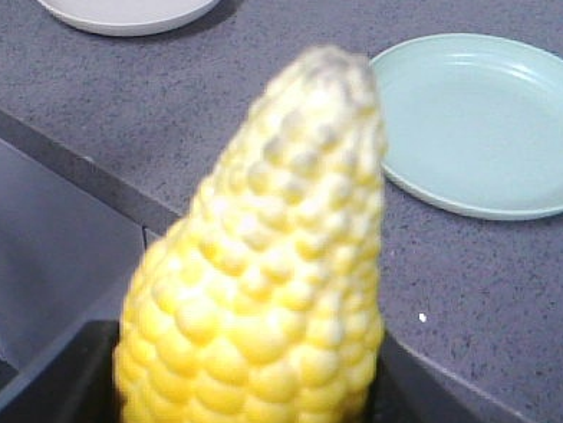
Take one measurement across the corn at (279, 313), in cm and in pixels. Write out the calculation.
Actual size ~ 3.8 cm
Edge pixels: (127, 295), (382, 326)
Size in pixels = sqrt((382 - 127)**2 + (326 - 295)**2) = 257 px
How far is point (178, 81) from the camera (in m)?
0.604
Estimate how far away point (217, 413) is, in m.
0.093
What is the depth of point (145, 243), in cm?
58.8
